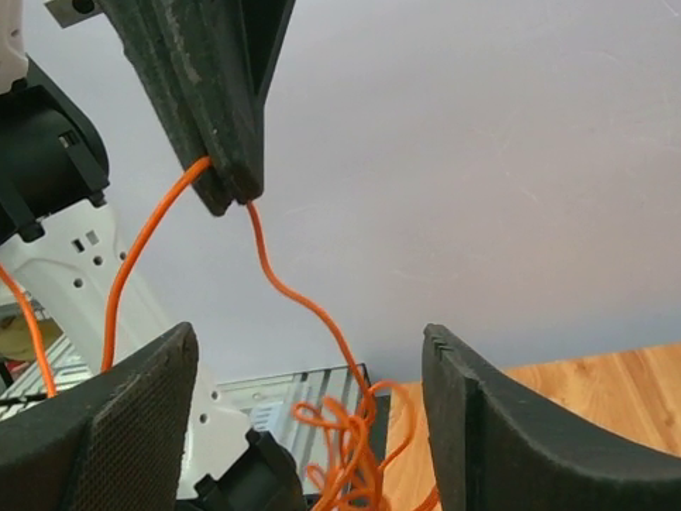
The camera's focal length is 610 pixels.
**Question:** What's the spatial distance between the spot at 244,359 and the spot at 592,71? I need it in cm.
**Answer:** 51.0 centimetres

**Question:** What's the spatial distance between the spot at 559,373 and the spot at 2,129? I need it in cm.
**Answer:** 54.6 centimetres

**Question:** What's the spatial distance between the spot at 387,124 and the spot at 282,226? I need it in cm.
**Answer:** 16.3 centimetres

